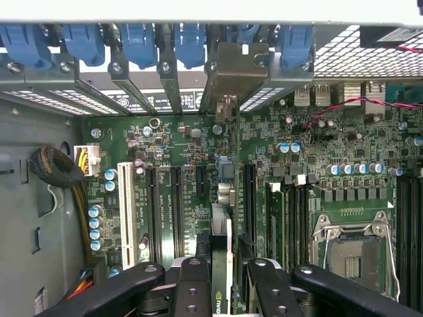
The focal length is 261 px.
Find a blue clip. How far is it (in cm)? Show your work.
Location: (139, 43)
Edge pixels: (122, 47), (154, 43)
Apparent size = sqrt((154 - 122)^2 + (47 - 43)^2) = 32 px
Real size ≈ 1.2 cm
Distance = focal length * real size / apparent size = 261 * 1.2 / 32 = 9.8 cm
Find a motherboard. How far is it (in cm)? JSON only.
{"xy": [317, 172], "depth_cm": 23.0}
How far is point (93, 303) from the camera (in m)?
0.08
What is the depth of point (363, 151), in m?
0.23
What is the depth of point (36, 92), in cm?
12.3
